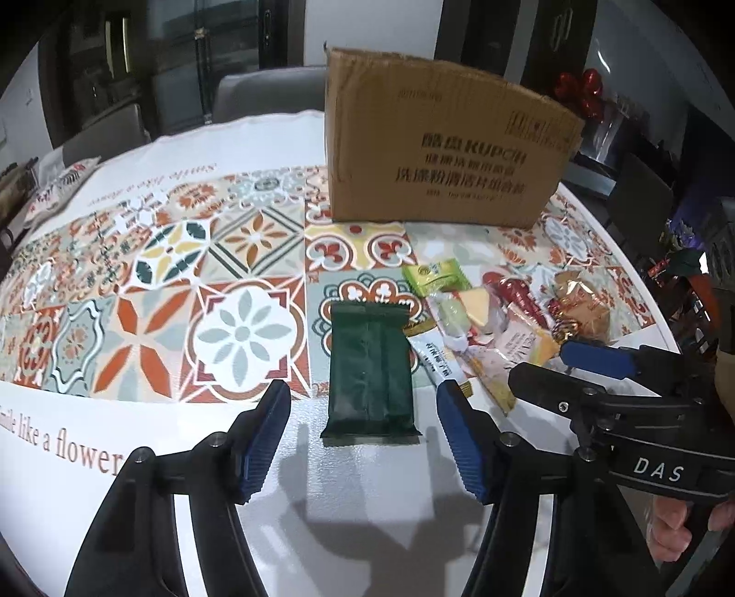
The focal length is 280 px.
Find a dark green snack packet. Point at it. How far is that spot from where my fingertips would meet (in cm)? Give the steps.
Where the fingertips would meet: pixel (363, 385), depth ~ 13.1 cm
Dark green snack packet: pixel (371, 392), depth ~ 15.1 cm
Forward = object depth - fingertip depth = 15.1 - 13.1 = 2.0 cm
Right of the fingertips ~ 0.4 cm
Down from the fingertips ~ 0.9 cm
Straight-line distance = sqrt(forward**2 + right**2 + down**2) = sqrt(2.0**2 + 0.4**2 + 0.9**2) = 2.2 cm
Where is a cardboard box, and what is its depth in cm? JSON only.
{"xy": [427, 139], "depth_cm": 18.2}
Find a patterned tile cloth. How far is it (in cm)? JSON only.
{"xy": [202, 291], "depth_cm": 19.3}
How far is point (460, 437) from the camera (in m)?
0.09
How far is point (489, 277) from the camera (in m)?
0.23
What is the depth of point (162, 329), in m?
0.17
